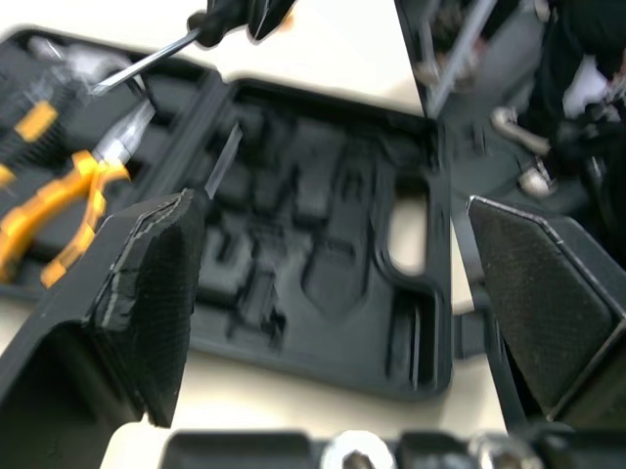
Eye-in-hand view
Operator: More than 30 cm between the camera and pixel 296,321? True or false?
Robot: false
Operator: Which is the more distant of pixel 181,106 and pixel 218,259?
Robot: pixel 181,106
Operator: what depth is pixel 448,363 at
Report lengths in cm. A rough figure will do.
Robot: 20 cm
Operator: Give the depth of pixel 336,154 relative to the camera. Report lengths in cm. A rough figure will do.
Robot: 30 cm
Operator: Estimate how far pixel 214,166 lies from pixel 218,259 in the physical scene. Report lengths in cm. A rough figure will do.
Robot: 8 cm
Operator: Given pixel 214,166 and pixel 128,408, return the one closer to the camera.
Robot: pixel 128,408
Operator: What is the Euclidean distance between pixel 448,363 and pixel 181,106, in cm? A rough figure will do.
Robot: 26 cm
